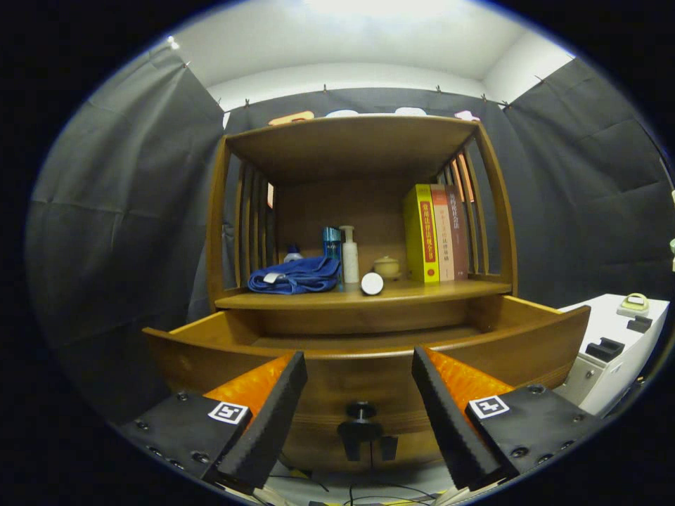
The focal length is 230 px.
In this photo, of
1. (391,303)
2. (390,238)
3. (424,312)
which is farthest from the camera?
(390,238)

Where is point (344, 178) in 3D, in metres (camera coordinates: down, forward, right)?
(-0.304, 0.786, 0.020)

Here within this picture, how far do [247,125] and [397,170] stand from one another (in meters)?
1.004

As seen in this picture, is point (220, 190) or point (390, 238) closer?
point (220, 190)

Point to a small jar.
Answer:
(387, 267)

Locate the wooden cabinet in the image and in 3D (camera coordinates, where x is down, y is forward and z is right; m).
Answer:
(359, 232), at (-0.080, 0.766, 0.073)

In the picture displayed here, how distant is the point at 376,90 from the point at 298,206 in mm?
1053

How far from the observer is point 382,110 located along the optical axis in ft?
3.396

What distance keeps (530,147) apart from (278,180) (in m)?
1.495

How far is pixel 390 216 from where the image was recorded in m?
0.761

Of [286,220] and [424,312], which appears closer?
[424,312]

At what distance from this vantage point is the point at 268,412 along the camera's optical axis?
0.073 meters

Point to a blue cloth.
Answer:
(295, 275)

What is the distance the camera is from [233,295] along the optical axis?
0.530 m

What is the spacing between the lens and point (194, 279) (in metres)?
0.938

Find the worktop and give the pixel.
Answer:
[436,289]

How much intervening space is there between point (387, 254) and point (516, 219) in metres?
0.815

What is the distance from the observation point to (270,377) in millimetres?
109

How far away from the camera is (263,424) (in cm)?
6.3

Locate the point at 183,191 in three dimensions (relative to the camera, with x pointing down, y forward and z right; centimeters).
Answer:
(-35.0, 90.8, -75.8)

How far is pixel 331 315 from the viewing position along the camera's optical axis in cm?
59.3
